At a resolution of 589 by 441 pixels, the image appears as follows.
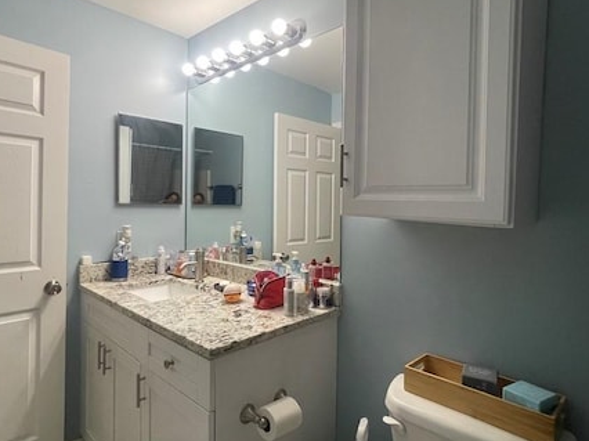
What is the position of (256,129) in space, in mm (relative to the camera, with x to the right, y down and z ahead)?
(-204, -473, 1790)

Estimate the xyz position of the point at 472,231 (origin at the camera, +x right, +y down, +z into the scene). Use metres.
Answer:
(0.54, 0.03, 1.12)

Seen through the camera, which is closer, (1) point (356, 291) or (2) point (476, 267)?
(2) point (476, 267)

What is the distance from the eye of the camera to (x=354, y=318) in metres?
1.40

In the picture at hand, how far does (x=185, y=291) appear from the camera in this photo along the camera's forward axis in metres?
1.76

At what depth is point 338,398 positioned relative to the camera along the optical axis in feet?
4.81

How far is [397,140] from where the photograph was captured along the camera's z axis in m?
0.99

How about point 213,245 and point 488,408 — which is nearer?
point 488,408

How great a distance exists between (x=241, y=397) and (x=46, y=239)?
1159mm

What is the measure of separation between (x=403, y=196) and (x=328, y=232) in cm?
55

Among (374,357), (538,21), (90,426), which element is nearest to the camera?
(538,21)

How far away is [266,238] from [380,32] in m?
1.05

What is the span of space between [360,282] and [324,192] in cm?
39

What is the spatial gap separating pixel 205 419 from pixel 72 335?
111 centimetres

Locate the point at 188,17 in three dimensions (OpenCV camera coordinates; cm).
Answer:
(-60, -113, 189)

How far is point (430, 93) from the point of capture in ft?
3.04

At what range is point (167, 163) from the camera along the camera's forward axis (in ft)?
6.72

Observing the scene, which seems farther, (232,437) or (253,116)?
(253,116)

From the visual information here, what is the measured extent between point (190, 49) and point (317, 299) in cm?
172

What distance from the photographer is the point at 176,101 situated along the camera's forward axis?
208cm

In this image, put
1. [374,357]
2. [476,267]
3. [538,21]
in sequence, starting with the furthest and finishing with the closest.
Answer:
1. [374,357]
2. [476,267]
3. [538,21]

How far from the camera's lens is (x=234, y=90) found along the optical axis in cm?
192

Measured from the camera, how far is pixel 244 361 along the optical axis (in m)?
1.09
